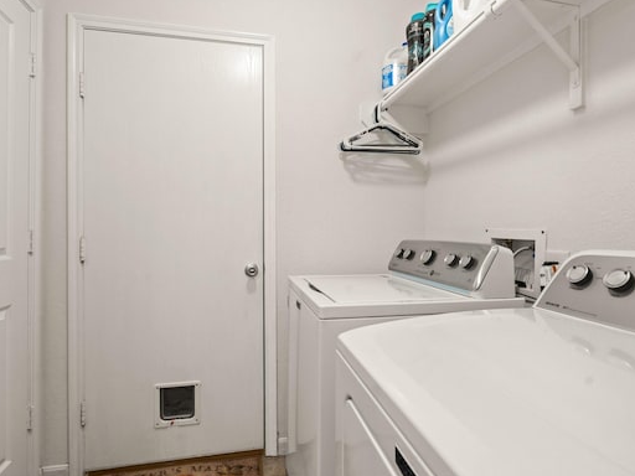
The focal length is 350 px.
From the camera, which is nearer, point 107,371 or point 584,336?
point 584,336

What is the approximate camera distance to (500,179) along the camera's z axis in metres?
1.49

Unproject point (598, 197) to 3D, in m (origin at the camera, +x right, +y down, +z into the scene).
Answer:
(0.85, -0.12, 1.08)

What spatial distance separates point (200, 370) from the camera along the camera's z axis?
1783 mm

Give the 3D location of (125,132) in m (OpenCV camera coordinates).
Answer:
(-0.93, -0.51, 1.70)

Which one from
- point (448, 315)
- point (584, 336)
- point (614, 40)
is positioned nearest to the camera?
point (584, 336)

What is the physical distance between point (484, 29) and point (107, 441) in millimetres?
2364

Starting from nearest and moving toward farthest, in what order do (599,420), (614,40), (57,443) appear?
(599,420) → (614,40) → (57,443)

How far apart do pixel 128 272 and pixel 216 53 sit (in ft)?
3.88

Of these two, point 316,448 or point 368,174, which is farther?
point 368,174

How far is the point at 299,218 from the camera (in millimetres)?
1908

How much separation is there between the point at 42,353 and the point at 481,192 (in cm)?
215

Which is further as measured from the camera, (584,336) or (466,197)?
(466,197)

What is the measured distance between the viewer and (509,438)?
38 centimetres

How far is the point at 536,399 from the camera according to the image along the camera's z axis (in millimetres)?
455

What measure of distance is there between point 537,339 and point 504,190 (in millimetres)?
923

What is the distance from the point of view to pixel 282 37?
1877 millimetres

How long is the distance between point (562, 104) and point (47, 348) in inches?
92.0

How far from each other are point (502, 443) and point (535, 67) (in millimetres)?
1398

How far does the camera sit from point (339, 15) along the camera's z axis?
76.3 inches

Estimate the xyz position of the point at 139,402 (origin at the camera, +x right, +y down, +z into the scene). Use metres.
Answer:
(-0.87, 0.80, 1.72)

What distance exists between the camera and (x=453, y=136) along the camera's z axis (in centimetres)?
183

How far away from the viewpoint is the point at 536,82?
1305 millimetres
